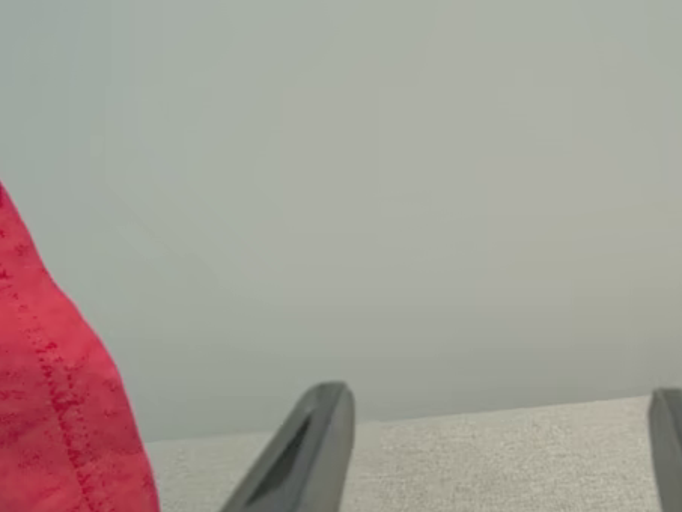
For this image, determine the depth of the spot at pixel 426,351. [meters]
That's 0.644 meters.
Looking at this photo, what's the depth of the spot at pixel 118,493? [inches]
Close to 8.7 inches.
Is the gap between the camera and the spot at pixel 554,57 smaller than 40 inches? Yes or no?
yes
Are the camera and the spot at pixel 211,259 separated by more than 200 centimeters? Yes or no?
no
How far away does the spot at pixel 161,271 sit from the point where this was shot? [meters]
Maybe 0.661 meters.
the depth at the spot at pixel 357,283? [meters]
Roughly 0.638 meters from the viewpoint.
